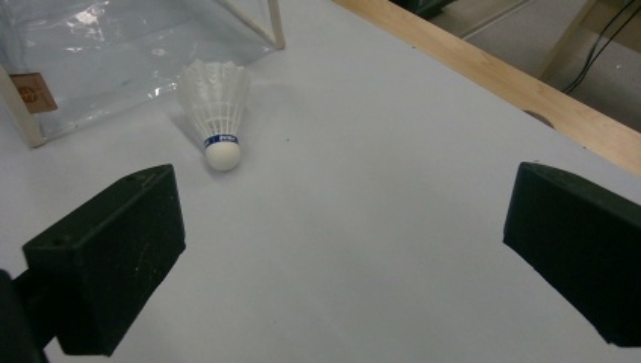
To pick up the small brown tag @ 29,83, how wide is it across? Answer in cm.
2 cm
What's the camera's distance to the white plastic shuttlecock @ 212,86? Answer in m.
0.25 m
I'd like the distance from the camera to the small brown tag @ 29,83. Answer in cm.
23 cm
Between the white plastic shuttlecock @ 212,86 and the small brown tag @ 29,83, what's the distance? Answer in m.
0.13 m
